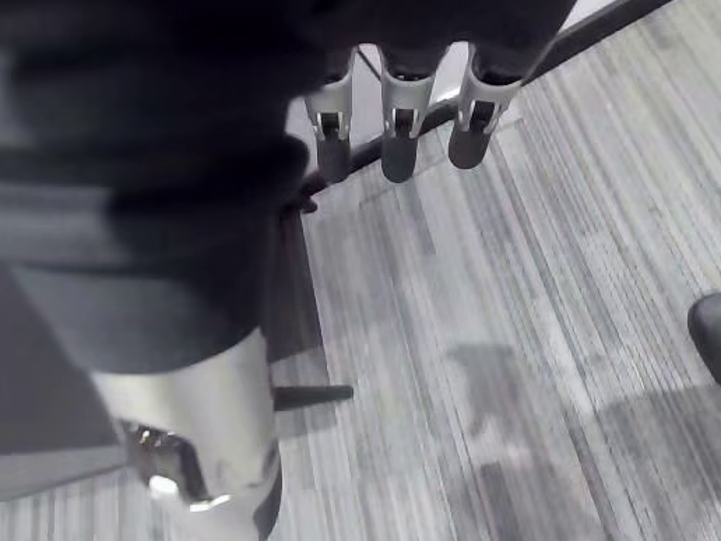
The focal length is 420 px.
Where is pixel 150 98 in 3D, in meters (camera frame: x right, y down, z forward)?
(-0.022, -0.018, 0.045)

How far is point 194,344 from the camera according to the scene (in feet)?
0.199

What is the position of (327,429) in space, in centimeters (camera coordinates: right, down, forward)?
(-6.1, 29.2, 77.0)

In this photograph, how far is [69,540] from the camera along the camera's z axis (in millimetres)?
1079

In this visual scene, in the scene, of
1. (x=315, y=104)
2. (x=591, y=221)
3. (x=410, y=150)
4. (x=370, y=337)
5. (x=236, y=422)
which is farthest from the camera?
(x=370, y=337)

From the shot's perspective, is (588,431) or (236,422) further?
(588,431)

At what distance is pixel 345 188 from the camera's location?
0.914m

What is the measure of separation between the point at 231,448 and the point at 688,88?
793mm

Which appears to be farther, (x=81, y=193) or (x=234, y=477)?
(x=234, y=477)

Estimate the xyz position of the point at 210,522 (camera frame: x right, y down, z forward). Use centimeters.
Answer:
(-2.9, 4.8, 8.0)

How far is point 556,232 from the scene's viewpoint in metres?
0.651

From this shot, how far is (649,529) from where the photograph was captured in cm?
51.0

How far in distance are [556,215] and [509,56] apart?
25.07 inches

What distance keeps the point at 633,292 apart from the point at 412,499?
44.8 cm

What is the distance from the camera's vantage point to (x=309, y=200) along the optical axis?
93.2cm

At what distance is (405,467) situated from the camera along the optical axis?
0.678 m

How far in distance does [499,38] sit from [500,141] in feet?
2.398

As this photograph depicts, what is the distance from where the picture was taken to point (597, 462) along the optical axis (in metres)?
0.551

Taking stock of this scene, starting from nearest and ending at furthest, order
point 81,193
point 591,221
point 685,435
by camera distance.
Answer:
point 81,193 → point 685,435 → point 591,221

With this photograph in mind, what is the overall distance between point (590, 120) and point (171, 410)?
76.8 centimetres

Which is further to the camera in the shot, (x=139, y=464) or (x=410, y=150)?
(x=410, y=150)

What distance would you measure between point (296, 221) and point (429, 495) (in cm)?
57.9

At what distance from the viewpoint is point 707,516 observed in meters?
0.486
